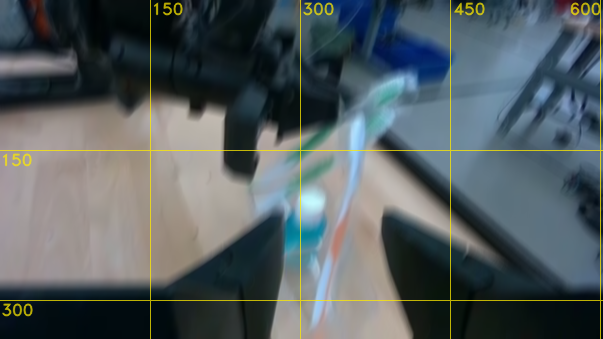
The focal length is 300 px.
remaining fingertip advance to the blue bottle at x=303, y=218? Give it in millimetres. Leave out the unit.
123
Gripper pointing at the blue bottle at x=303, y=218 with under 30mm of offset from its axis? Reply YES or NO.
NO
